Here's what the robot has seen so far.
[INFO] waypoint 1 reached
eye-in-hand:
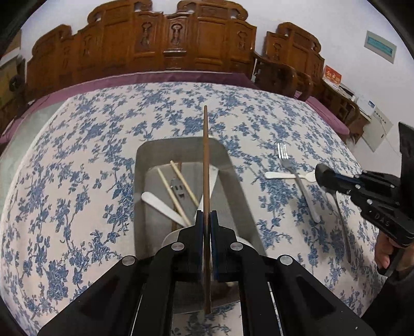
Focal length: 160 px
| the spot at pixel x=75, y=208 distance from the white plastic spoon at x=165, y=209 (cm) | 15.2 |
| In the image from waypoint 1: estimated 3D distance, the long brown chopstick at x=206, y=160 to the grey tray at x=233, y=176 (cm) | 6.5 |
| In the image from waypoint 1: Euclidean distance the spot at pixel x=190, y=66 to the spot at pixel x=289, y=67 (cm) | 68.3 |
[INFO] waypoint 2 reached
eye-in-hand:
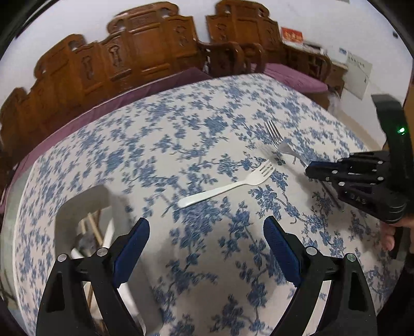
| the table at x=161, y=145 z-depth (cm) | 30.5 |
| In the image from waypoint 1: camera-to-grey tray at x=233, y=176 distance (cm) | 20.4 |
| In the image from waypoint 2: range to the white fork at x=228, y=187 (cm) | 22.8 |
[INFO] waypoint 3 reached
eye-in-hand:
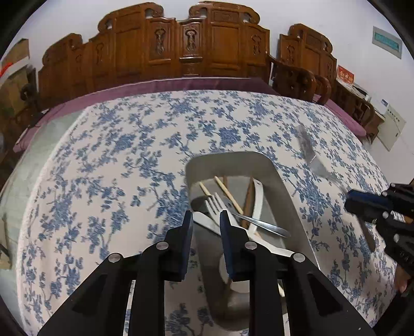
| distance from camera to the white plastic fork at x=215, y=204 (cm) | 20.9 |
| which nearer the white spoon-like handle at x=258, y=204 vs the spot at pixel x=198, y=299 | spot at pixel x=198, y=299 |
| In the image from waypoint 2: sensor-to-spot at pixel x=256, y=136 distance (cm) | 29.6 |
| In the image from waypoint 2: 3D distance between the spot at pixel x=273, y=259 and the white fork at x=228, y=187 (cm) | 11.9 |
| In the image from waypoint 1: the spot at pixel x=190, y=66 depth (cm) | 94.0 |
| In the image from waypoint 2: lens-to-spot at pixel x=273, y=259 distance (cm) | 16.2 |
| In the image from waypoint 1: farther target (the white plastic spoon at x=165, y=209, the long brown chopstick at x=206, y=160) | white plastic spoon |
